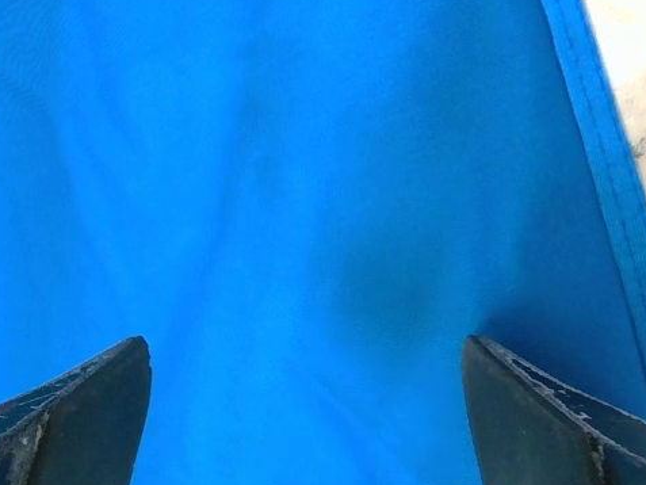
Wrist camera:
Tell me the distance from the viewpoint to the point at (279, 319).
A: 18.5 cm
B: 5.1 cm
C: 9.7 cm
A
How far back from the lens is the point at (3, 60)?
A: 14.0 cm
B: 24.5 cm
B
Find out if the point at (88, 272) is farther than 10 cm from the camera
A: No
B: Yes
B
